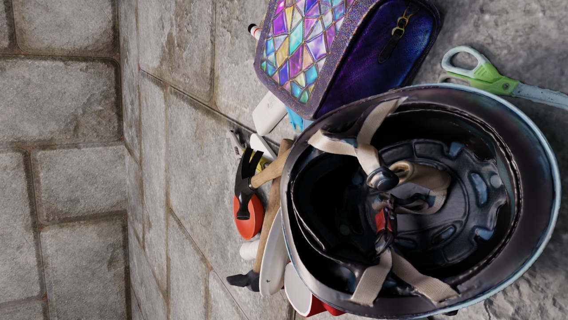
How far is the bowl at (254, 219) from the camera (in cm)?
95.7
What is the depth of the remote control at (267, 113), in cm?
83.1
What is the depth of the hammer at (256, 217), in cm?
81.0
